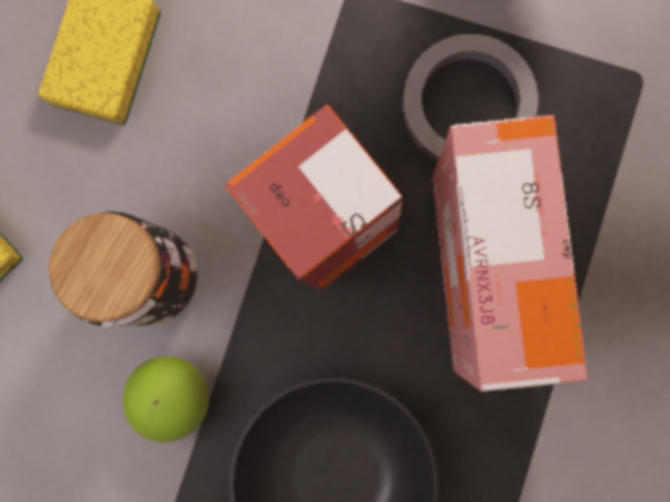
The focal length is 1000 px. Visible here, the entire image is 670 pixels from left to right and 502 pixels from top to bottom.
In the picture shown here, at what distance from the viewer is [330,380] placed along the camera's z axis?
734 millimetres

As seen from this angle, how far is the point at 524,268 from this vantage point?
1.834 feet

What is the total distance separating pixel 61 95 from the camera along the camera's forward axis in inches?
30.15

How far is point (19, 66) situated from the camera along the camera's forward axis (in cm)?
80.3

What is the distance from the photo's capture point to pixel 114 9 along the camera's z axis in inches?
30.26

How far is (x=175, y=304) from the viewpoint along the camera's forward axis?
0.733 metres

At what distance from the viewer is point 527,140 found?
0.564m

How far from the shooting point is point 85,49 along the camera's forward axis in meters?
0.767

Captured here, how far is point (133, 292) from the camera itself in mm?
648
